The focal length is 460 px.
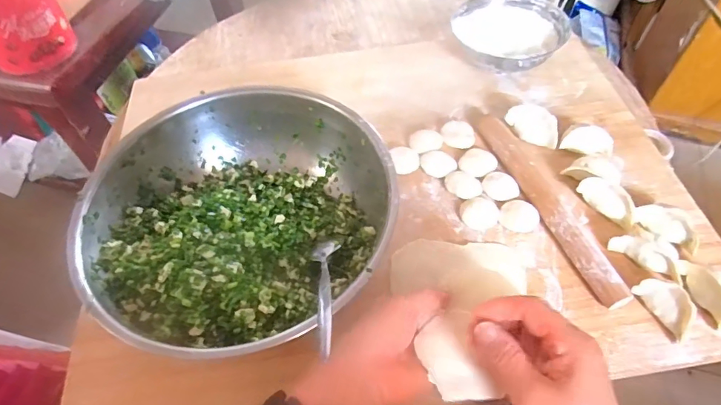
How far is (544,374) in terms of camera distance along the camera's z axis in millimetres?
282

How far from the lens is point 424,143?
1.754ft

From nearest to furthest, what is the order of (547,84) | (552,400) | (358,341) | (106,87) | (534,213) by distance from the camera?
1. (552,400)
2. (358,341)
3. (534,213)
4. (547,84)
5. (106,87)

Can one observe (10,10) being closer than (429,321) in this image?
No

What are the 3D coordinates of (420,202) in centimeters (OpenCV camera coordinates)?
(6.5, 0.0, 49.4)

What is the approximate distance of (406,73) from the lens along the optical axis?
0.619 meters

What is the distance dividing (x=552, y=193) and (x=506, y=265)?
0.100 metres

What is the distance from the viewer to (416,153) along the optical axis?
526mm

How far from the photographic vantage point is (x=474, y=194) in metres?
0.496

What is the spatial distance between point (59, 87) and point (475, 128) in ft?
1.980

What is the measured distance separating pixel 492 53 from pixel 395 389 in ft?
1.508

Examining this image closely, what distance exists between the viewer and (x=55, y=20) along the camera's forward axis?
25.85 inches

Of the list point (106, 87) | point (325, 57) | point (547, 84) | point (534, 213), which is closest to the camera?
point (534, 213)

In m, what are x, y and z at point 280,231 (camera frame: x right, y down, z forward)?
(-0.075, 0.027, 0.433)

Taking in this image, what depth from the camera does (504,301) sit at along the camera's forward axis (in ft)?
1.081

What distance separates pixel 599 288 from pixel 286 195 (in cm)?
31.4

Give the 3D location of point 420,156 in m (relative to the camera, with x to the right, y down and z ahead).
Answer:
(0.068, -0.052, 0.524)

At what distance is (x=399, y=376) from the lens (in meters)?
0.330

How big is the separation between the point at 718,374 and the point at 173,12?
60.89 inches

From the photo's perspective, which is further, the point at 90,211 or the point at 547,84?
the point at 547,84

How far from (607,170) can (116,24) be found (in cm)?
74.6

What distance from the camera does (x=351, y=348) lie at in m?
0.327

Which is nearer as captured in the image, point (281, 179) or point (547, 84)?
point (281, 179)
